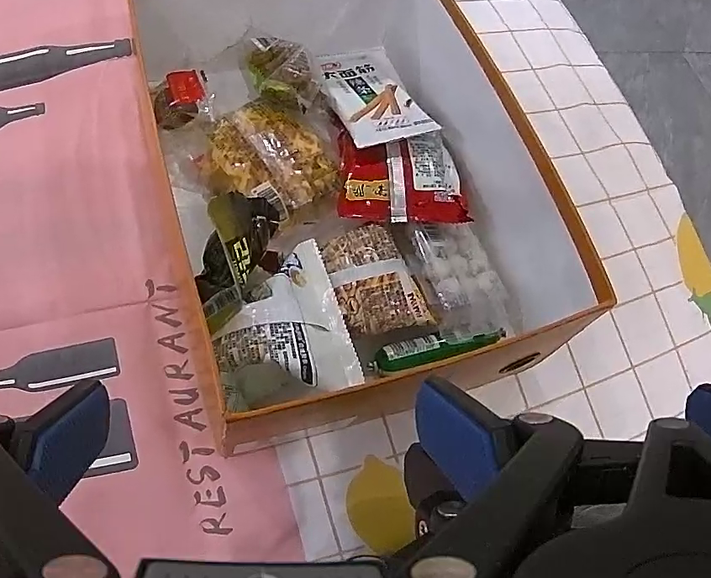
distance camera to the point at column 656, row 161:
20.1 in
the point at column 240, row 8 camera distance:
15.7 in
camera-to-point at column 335, row 224 distance:
15.2 in
distant one of the point at column 3, row 320, the point at column 402, row 52:
The point at column 402, row 52
the point at column 110, row 209 distance from viewpoint:
15.4 in
depth at the point at column 622, row 285:
17.6 in
3D distance between the point at column 622, row 285 and the point at column 240, row 8:
13.5 in
